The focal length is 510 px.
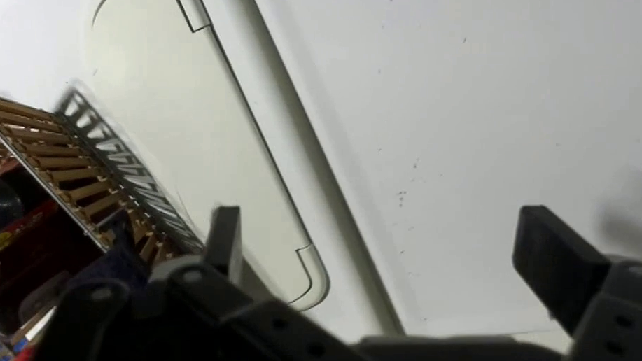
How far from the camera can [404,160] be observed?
1.319 feet

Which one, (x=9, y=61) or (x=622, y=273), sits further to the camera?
(x=9, y=61)

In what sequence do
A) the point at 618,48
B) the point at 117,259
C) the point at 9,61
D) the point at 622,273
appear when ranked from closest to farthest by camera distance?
the point at 622,273 < the point at 618,48 < the point at 117,259 < the point at 9,61

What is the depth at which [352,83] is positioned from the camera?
0.385 metres

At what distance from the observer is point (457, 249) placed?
0.424 m

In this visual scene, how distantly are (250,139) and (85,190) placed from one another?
0.503ft

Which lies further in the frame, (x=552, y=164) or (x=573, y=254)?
(x=552, y=164)

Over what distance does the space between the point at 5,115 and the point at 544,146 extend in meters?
0.417

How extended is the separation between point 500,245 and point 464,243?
26 millimetres

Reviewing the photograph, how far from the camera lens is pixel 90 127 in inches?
19.08

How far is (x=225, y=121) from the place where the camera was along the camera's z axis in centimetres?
42.4

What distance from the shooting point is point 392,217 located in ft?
1.408

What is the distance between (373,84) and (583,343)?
1.004 ft

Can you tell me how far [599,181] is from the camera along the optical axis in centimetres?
36.7

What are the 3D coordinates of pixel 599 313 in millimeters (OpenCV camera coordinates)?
(51, 24, 100)

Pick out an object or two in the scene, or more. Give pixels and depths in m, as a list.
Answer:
- basket (75, 170): 0.446 m

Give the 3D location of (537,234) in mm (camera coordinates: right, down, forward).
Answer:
(62, 15, 153)

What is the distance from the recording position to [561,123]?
35.6 centimetres
